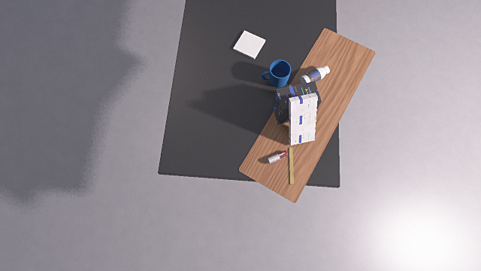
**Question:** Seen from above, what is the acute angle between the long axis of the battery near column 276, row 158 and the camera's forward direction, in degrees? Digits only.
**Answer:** 67

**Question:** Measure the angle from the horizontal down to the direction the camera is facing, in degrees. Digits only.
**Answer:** 71

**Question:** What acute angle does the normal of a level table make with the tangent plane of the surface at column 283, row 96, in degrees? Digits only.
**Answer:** 90

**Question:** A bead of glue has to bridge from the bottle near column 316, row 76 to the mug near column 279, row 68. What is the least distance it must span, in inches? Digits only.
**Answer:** 1.7

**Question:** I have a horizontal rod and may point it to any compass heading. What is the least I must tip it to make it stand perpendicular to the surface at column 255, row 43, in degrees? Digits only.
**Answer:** 90

